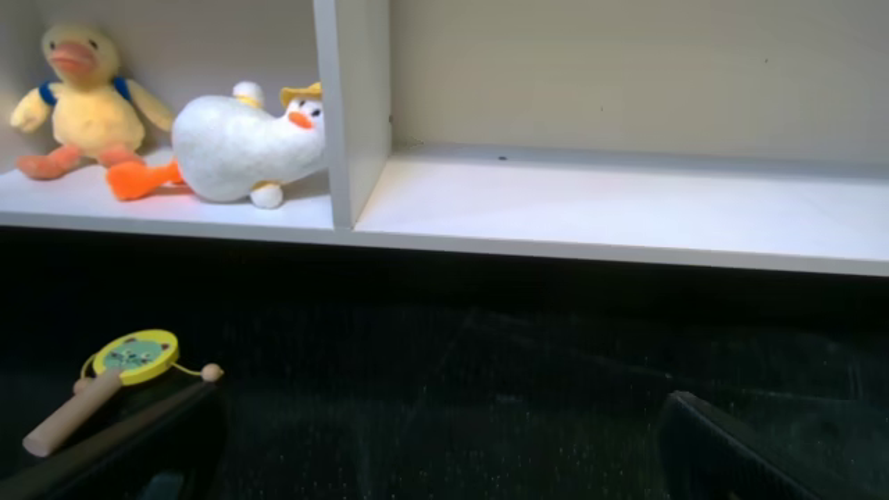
Camera's-eye view: which sideways move, right or left, would risk hitting the drum?
left
Say the drum is blown rightward. Does it drift toward the middle or the edge of the image?
the middle
